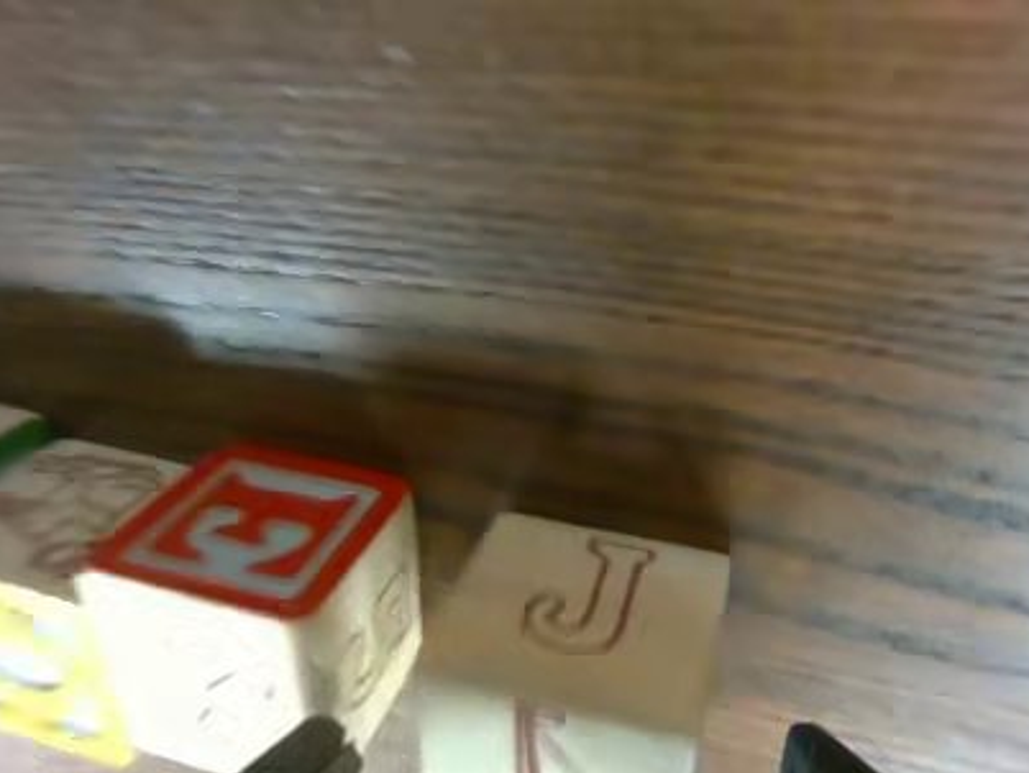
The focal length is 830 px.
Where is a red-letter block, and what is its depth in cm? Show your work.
Position in the image: (249, 584)
Edge pixels: (100, 640), (415, 568)
Size in pixels = √((415 - 100)² + (640 - 568)²) = 323 px
Physical size ≈ 3.9 cm
Distance = focal length · physical size / size in pixels = 830 · 3.9 / 323 = 10.0 cm
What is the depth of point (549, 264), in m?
0.094
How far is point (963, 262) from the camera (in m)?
0.082
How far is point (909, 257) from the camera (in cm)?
8.3
